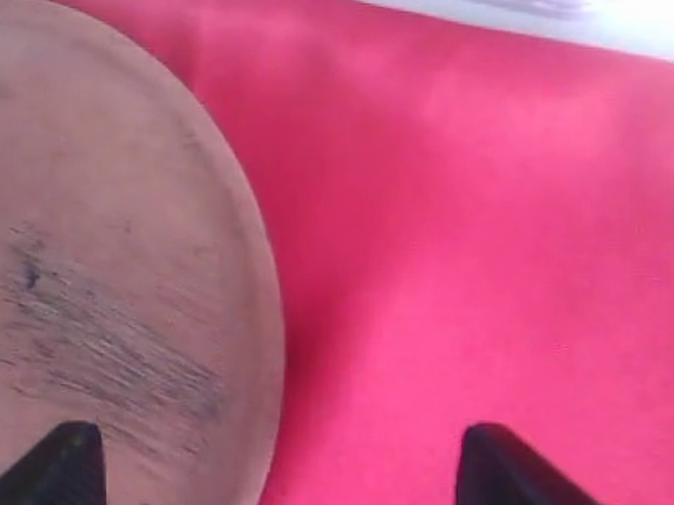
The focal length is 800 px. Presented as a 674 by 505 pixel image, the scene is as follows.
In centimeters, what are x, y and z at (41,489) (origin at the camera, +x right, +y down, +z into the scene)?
(-3.4, 2.7, 9.1)

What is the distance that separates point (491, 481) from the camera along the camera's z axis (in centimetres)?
10.4

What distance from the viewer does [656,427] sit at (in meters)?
0.140

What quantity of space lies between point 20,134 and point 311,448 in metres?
0.094

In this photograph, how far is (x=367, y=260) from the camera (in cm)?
15.5

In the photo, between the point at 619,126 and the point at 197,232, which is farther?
the point at 197,232

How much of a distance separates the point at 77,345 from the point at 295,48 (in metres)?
0.079

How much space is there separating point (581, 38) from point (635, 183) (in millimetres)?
28

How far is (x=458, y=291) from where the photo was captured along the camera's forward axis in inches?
5.88

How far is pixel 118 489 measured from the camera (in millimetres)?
168

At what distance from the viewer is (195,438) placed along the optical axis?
162 mm

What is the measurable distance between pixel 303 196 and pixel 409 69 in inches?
1.23

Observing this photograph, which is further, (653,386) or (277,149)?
(277,149)

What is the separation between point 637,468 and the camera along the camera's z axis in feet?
0.461

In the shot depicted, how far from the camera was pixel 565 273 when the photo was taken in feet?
0.472

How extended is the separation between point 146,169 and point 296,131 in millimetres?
33

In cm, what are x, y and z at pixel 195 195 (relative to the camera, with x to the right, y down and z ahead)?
(-2.9, -1.2, 16.2)

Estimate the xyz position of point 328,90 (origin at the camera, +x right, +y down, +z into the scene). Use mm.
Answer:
(-2, -31, 157)

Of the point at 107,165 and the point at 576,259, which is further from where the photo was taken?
the point at 107,165

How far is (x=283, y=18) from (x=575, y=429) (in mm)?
94

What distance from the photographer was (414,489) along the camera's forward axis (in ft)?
0.499
